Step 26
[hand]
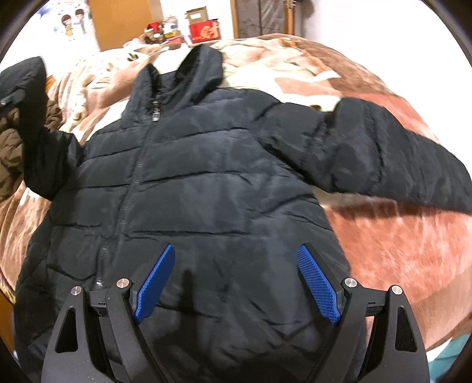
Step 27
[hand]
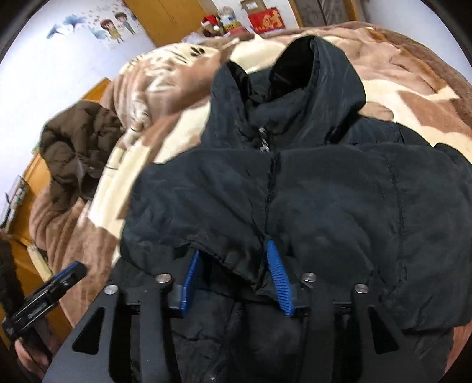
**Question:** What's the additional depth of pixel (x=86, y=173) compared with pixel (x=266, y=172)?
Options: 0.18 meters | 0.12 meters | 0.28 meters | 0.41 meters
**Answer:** 0.28 meters

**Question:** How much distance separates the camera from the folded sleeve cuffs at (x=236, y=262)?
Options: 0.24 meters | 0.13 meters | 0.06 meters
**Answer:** 0.13 meters

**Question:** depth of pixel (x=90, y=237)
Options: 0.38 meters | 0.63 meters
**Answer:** 0.38 meters

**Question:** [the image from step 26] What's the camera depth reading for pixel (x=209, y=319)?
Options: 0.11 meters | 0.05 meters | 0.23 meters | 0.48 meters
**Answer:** 0.11 meters

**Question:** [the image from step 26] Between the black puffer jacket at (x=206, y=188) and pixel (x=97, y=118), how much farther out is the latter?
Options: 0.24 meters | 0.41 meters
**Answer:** 0.24 meters

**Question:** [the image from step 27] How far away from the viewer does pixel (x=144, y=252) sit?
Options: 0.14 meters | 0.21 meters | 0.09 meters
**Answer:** 0.21 meters

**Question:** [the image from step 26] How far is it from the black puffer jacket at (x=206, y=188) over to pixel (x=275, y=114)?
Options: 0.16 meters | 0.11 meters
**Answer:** 0.16 meters

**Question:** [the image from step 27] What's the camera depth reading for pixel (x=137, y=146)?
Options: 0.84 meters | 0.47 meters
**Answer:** 0.47 meters

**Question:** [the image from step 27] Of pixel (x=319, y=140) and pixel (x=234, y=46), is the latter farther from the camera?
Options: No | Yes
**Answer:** Yes

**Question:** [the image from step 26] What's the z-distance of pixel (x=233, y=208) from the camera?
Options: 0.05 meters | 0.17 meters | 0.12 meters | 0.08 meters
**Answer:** 0.17 meters

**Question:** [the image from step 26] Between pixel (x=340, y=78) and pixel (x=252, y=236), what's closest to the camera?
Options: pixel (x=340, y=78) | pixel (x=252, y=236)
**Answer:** pixel (x=252, y=236)

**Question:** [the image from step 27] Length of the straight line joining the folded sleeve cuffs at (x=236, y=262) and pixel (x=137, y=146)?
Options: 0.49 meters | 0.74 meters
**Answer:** 0.49 meters

